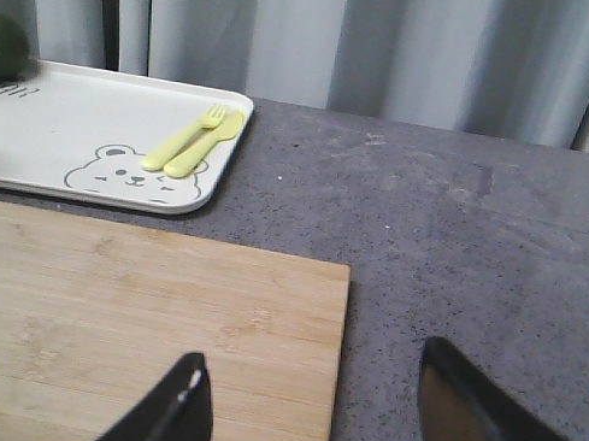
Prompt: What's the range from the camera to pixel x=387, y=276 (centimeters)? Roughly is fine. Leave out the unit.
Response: 45

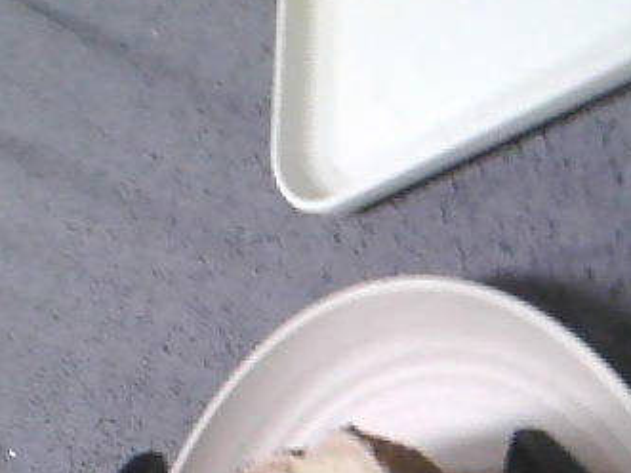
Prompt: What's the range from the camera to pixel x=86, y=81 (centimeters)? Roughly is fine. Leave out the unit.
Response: 52

